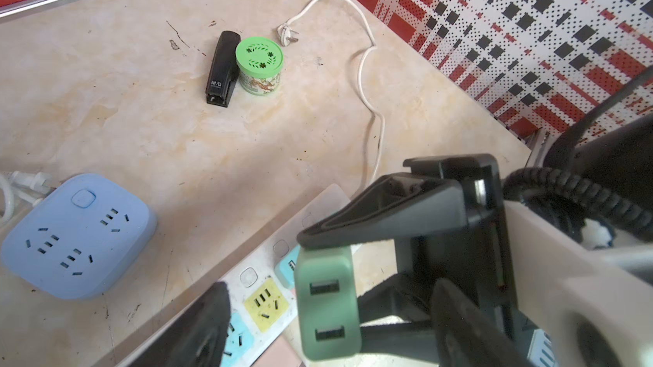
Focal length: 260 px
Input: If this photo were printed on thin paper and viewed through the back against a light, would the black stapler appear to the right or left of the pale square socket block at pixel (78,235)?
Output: Left.
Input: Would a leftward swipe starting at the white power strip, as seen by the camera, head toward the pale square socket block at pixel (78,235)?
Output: Yes.
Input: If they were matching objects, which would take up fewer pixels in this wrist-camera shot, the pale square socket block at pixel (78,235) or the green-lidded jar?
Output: The green-lidded jar.
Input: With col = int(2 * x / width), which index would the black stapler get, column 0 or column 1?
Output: Column 0.
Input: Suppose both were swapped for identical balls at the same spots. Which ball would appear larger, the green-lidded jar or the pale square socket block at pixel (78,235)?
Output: The pale square socket block.
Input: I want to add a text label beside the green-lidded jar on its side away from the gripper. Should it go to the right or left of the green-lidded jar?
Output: Left.
